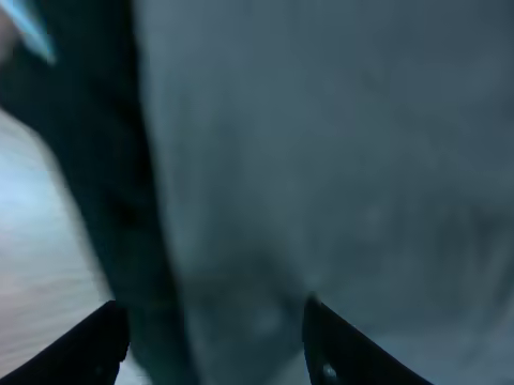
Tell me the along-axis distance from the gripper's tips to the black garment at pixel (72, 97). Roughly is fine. 7 centimeters.
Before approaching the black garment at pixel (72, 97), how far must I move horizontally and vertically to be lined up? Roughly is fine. Left 6 centimeters; up 5 centimeters.
